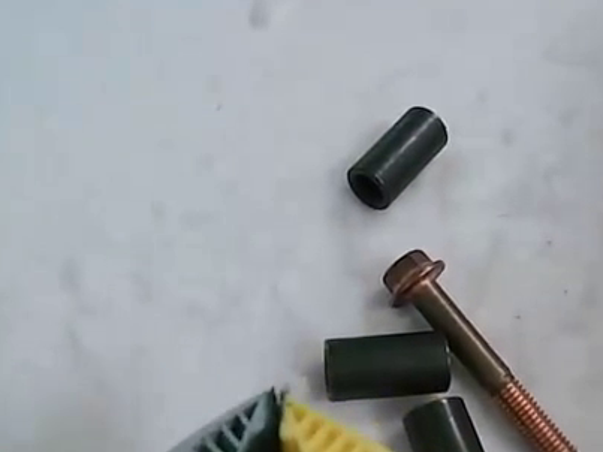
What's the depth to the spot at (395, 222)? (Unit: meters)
The spot at (395, 222) sits about 0.219 m away.

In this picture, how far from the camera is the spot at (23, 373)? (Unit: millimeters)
Approximately 201 mm.

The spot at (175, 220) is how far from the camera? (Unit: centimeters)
Its depth is about 22.5 cm.

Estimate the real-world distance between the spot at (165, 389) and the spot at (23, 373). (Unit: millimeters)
About 43 mm, straight-line.

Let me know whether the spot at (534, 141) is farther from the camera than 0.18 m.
yes

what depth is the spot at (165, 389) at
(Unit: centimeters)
19.6 cm, roughly.

